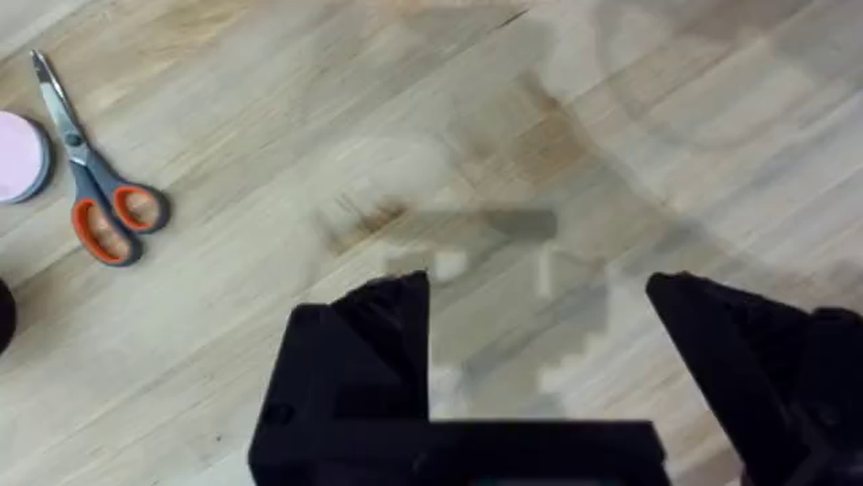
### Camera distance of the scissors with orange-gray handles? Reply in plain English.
The camera is 43.2cm from the scissors with orange-gray handles.

